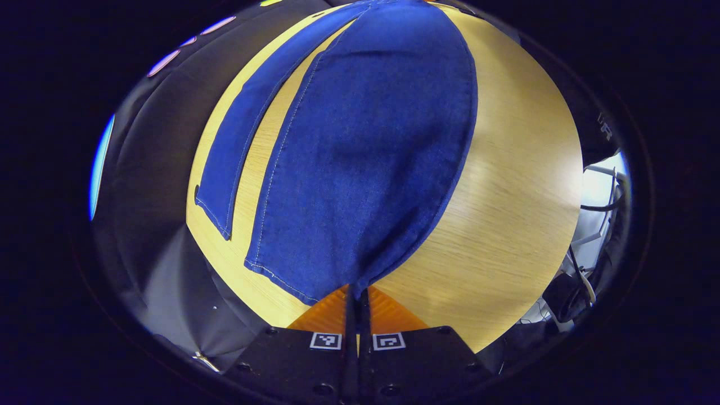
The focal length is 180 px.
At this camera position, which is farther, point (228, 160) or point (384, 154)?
point (228, 160)

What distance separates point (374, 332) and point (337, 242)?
0.308 feet

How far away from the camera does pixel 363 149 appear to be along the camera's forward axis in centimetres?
14.3

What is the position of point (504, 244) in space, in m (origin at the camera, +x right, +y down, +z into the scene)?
(0.111, 0.034, 0.103)

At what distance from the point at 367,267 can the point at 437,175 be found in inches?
3.86

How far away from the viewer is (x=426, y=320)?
121 mm

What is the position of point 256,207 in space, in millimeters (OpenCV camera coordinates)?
(-125, 3, 192)

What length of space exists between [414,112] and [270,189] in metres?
0.169

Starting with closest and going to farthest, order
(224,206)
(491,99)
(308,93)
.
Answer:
(491,99) < (308,93) < (224,206)

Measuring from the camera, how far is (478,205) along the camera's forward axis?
113 millimetres

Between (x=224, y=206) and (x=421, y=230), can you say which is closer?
(x=421, y=230)

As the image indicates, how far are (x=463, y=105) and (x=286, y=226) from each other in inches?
8.31

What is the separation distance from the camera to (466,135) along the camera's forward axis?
0.113m

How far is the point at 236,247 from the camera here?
0.215m

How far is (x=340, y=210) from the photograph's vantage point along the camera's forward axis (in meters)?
0.149

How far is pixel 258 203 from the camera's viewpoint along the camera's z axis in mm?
191

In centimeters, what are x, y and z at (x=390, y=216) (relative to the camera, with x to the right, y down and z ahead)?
(2.2, 1.0, 13.5)

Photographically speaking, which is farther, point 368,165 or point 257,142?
point 257,142

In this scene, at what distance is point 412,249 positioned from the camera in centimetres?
12.8

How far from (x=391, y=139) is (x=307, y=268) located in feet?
0.504

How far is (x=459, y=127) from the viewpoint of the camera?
11.5cm

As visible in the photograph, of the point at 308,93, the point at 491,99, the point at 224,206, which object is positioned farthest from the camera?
the point at 224,206

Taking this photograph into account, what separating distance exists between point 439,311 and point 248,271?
0.241 meters
